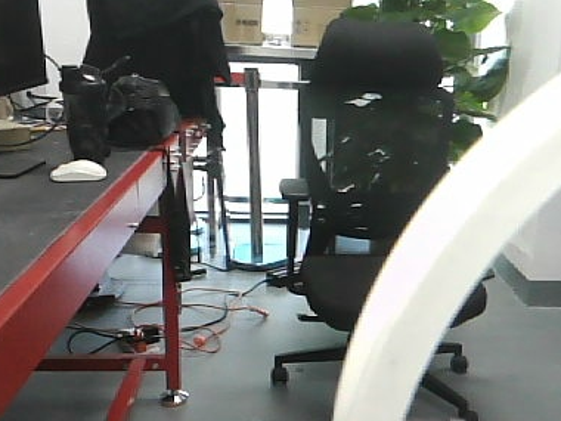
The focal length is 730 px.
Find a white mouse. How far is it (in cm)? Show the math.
Pixel: (81, 169)
Opposite edges: (52, 170), (105, 170)
Size in pixels = 105 - 52 = 53 px
Real size ≈ 10.3 cm
Depth = focal length · real size / size in pixels = 730 · 10.3 / 53 = 141.9 cm
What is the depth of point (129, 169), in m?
1.583
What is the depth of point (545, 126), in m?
0.081
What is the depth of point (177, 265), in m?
1.955
